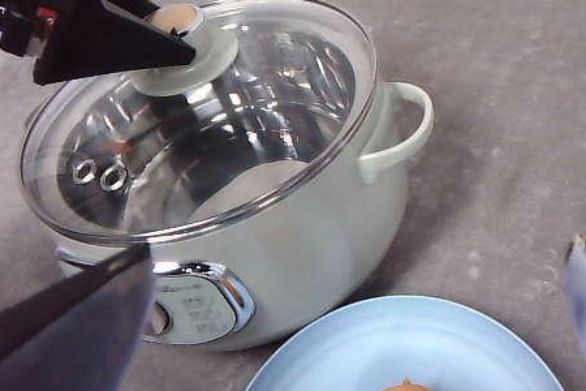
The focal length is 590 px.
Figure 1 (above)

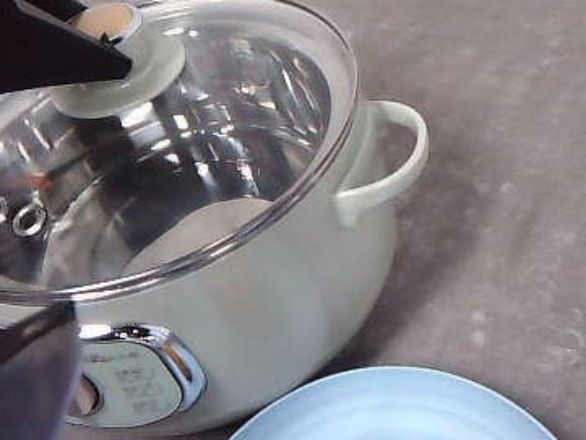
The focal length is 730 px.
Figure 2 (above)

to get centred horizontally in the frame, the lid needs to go right.
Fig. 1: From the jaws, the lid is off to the left as seen in the photo.
